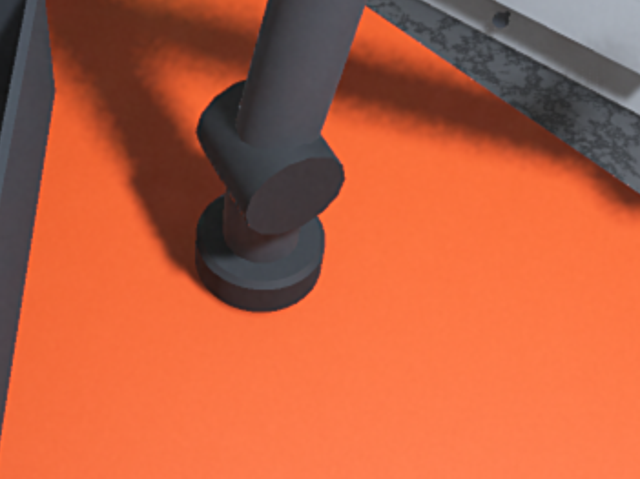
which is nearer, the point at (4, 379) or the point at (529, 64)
The point at (4, 379)

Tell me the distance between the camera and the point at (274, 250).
72.6 centimetres

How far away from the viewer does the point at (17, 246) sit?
70.6 centimetres

